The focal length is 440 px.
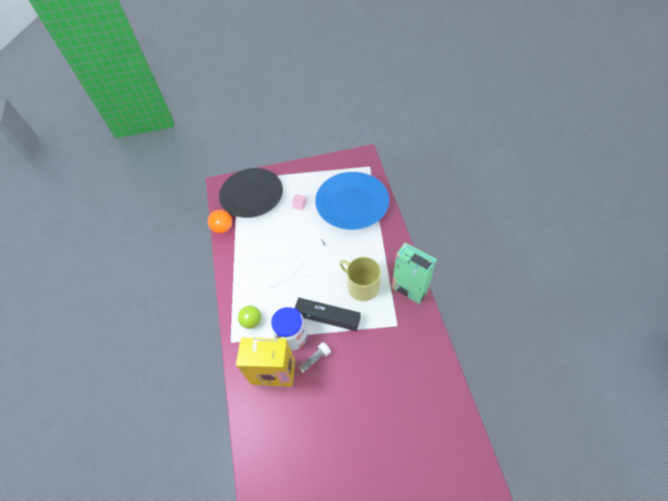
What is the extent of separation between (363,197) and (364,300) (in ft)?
1.151

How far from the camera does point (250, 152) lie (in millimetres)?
2431

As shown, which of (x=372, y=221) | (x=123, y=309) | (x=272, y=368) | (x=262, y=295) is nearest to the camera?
(x=272, y=368)

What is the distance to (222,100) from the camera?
267.2cm

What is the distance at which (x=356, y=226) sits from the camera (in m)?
1.283

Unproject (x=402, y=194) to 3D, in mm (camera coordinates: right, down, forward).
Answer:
(344, -285, 2227)

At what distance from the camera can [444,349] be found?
1.097 m

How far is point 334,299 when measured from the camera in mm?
1183

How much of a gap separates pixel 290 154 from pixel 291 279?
1344mm

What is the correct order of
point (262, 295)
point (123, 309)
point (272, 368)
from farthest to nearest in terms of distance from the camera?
point (123, 309) > point (262, 295) > point (272, 368)

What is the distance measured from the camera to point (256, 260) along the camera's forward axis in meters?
1.253

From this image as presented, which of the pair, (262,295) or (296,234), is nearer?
(262,295)

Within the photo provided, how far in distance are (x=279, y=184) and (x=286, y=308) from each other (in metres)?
0.475

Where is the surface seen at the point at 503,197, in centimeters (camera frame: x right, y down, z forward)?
(84.4, -26.3, 218.6)

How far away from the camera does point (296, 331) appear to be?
1.033 metres

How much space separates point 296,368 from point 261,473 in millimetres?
241

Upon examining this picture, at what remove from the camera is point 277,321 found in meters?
1.044

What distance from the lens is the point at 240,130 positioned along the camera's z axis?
252.6cm

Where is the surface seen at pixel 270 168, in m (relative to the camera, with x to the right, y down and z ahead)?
(-0.210, -0.270, 1.445)

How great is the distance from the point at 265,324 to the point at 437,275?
1.044 meters

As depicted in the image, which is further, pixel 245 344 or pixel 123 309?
pixel 123 309

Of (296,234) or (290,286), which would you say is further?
(296,234)

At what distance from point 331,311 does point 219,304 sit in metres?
0.313
